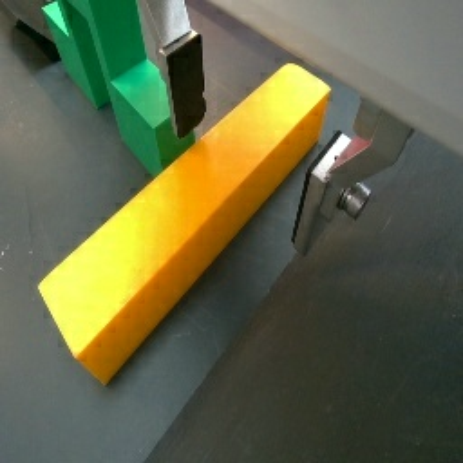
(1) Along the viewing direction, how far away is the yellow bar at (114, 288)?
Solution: 5.2 in
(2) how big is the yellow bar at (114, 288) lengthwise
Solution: 7.7 in
